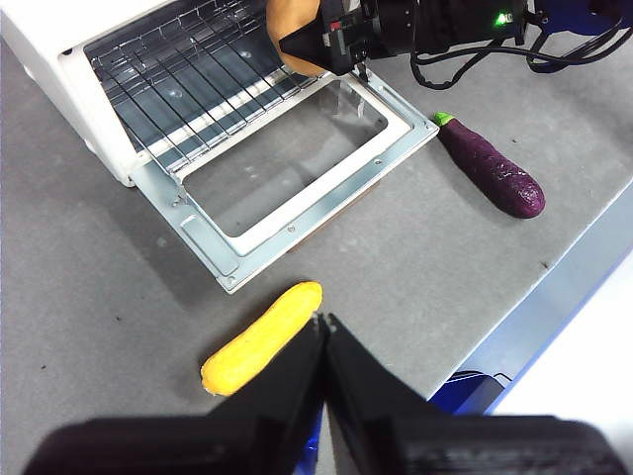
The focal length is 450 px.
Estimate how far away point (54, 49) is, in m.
0.299
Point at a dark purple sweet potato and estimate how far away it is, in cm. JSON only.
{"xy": [492, 168], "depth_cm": 49.0}
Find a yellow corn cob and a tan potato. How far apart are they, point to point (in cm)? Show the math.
Yellow corn cob: at (260, 337), depth ≈ 39.1 cm
Tan potato: at (289, 30), depth ≈ 42.1 cm
Gap in the image plane ≈ 28.2 cm
Depth gap = 42.1 - 39.1 = 3.0 cm
Distance = √(gap in the image plane² + depth gap²) = √(28.2² + 3.0²) = 28.4 cm
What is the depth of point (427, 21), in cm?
36.5
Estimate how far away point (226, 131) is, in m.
0.471
